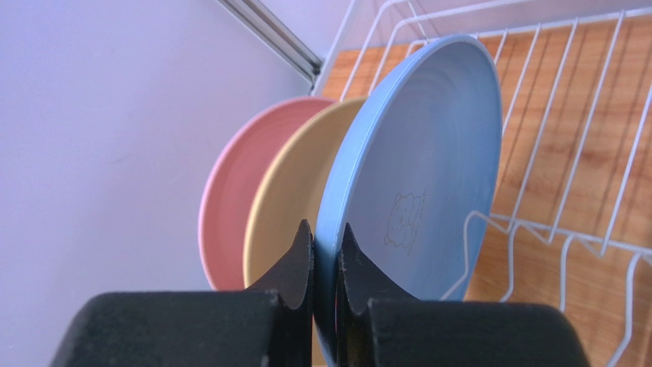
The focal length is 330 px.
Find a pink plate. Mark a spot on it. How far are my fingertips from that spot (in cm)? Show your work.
Where the fingertips would meet: pixel (328, 228), depth ≈ 14.9 cm
Pink plate: pixel (254, 146), depth ≈ 25.0 cm
Ahead = object depth - fingertip depth = 25.0 - 14.9 = 10.1 cm
Right of the fingertips ≈ -5.6 cm
Down from the fingertips ≈ -5.0 cm
Straight-line distance = √(ahead² + right² + down²) = √(10.1² + (-5.6)² + (-5.0)²) = 12.6 cm
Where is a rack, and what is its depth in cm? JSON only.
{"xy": [573, 65], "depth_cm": 30.1}
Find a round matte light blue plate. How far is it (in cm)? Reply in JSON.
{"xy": [413, 175], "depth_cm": 18.4}
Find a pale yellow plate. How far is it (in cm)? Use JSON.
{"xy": [293, 184], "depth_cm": 19.9}
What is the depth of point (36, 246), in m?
0.381
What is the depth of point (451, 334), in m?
0.031
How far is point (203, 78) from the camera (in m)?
0.471
